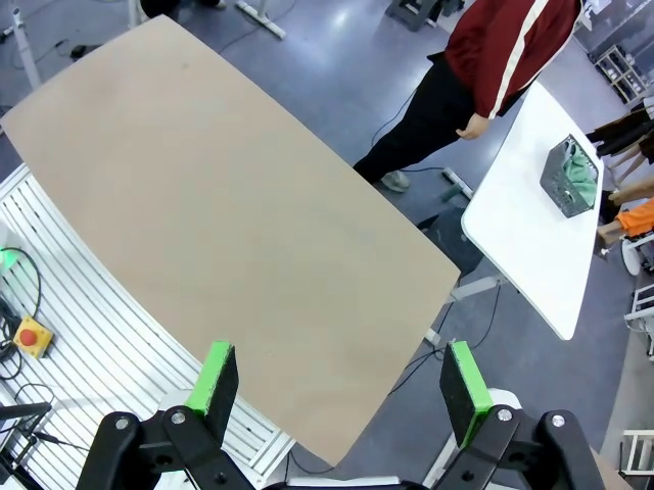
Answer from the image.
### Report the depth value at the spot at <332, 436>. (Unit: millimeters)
717

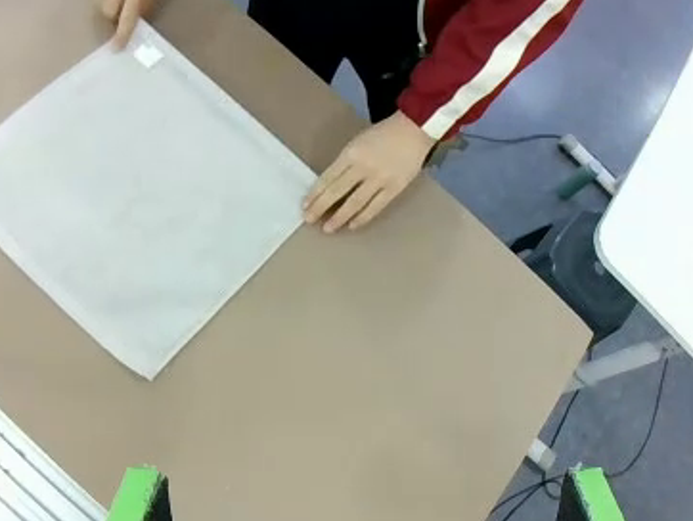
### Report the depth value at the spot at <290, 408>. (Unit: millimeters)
768

